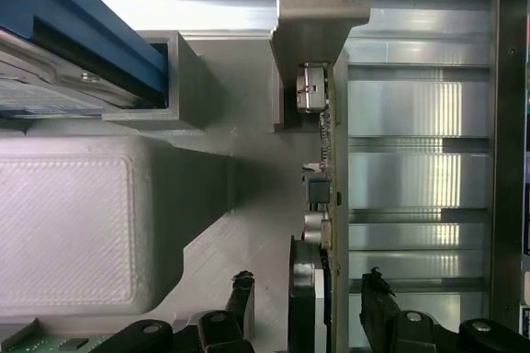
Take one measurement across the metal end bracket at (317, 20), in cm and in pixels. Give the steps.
Physical size ≈ 1.9 cm
Edge pixels: (279, 20), (368, 21)
Size in pixels = √((368 - 279)² + (21 - 20)²) = 89 px
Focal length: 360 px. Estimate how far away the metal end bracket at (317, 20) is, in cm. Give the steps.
Depth = focal length · physical size / size in pixels = 360 · 1.9 / 89 = 7.7 cm
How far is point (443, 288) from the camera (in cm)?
20.5
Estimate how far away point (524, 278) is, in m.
0.18
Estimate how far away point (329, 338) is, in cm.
12.0
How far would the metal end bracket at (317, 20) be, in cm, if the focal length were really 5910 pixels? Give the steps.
Depth = focal length · physical size / size in pixels = 5910 · 1.9 / 89 = 126.2 cm
